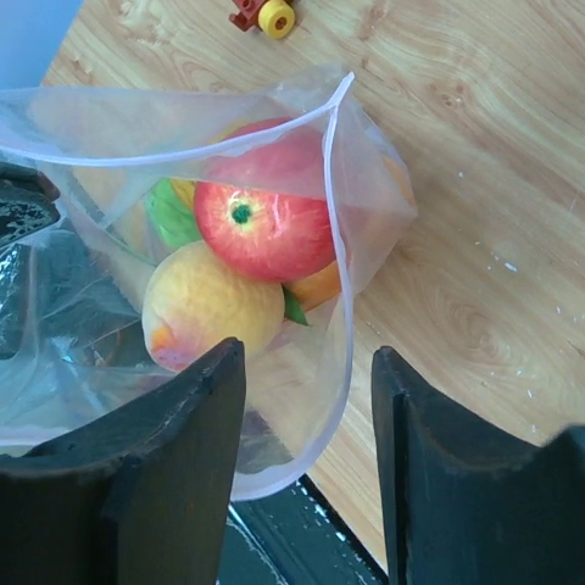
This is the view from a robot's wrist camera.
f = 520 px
Lining my fingers up with the red apple takes a sideways move of 0.8 inches to the left.
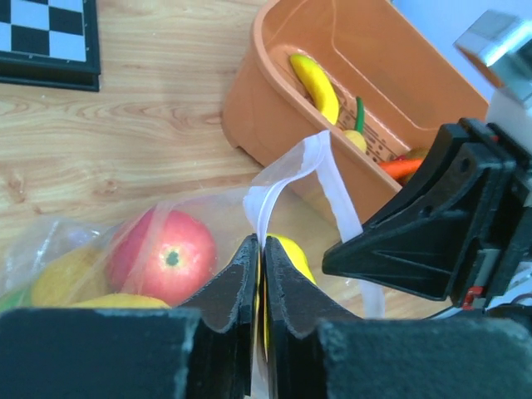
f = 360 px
Lining my fingers up with the red apple takes a sideways move of 2.5 inches to the left.
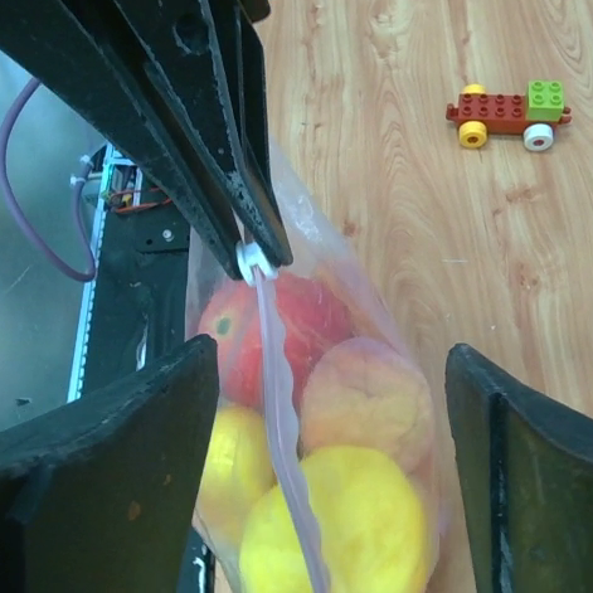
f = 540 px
Lining my fingers up with the small wheeled block toy takes a sideways move of 5.4 inches to the right.
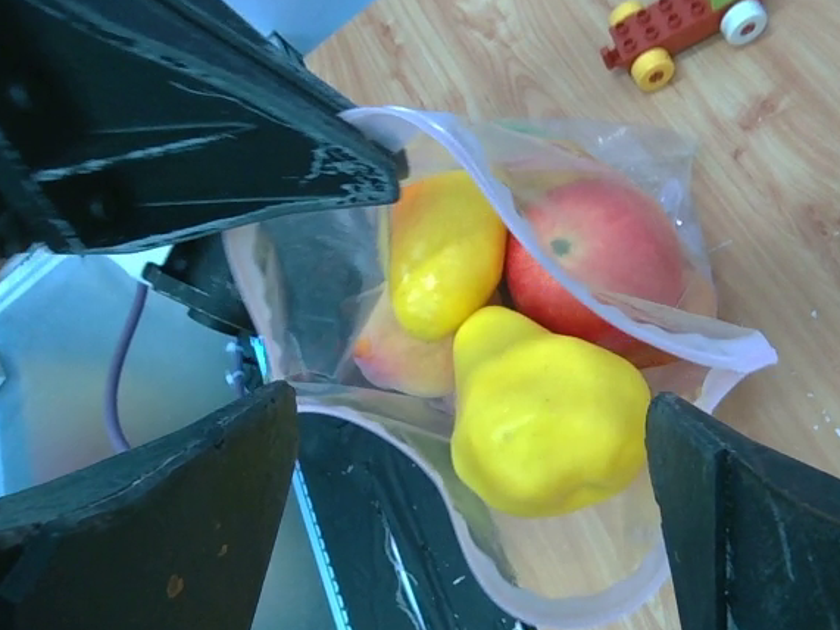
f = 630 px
Lining my fingers up with the apple @ (x=603, y=228) takes a sideways move of 1.9 inches to the right.
